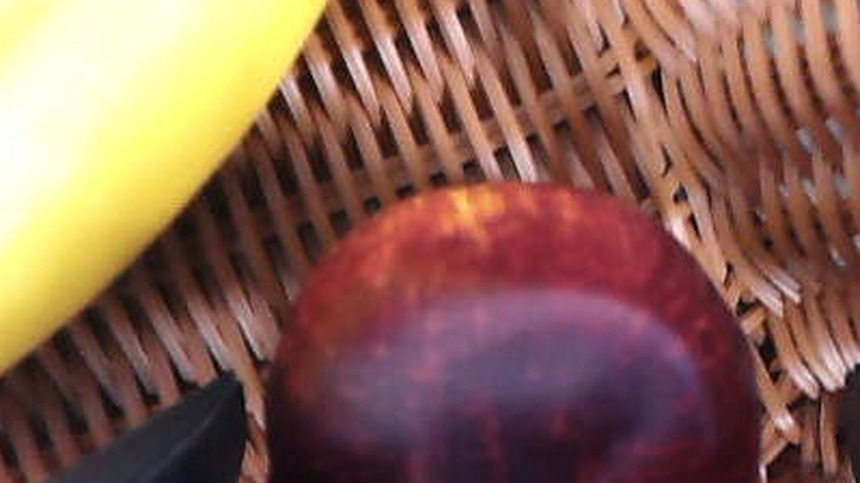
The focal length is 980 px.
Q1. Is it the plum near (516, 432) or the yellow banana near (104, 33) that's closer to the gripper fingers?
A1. The plum

